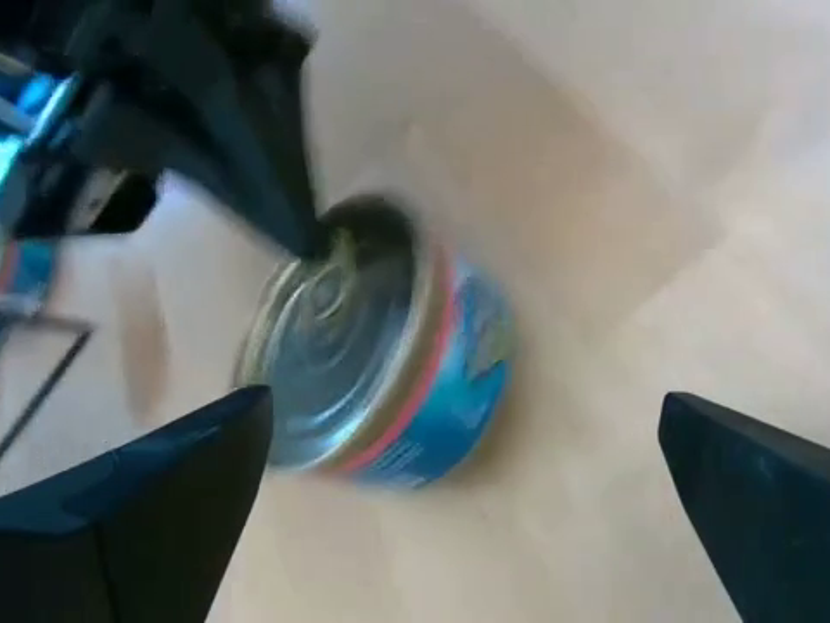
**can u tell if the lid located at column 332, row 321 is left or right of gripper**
left

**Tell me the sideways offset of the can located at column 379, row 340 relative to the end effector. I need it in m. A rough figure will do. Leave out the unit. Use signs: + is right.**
-0.02

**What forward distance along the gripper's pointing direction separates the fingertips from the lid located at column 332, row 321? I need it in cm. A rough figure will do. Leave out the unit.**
6

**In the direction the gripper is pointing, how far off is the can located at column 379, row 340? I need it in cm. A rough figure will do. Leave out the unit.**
4

